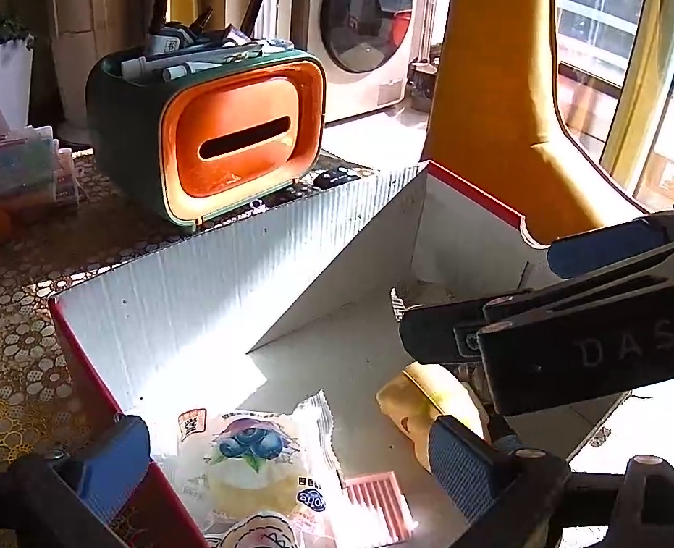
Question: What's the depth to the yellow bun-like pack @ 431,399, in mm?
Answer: 294 mm

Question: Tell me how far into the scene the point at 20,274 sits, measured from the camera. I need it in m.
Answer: 0.412 m

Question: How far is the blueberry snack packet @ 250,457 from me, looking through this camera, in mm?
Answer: 252 mm

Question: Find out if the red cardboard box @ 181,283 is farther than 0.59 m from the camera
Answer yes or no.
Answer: No

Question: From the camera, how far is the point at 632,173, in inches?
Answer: 38.8 in

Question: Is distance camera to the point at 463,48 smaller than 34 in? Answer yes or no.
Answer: Yes

